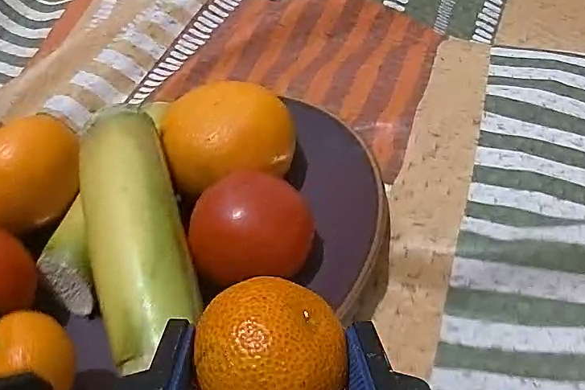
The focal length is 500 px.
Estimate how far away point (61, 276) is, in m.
0.20
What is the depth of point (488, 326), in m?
0.17
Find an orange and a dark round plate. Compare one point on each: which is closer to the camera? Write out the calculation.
Orange: at (269, 342), depth ≈ 10.2 cm
Dark round plate: at (335, 174), depth ≈ 21.6 cm
Depths: 10.2 < 21.6
Answer: orange
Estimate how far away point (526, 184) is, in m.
0.20
